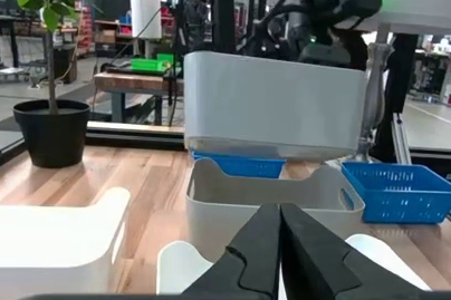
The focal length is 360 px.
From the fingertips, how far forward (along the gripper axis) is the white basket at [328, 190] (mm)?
387 mm
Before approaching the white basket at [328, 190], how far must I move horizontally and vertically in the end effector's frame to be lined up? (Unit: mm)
Right by 103 mm, down by 171 mm
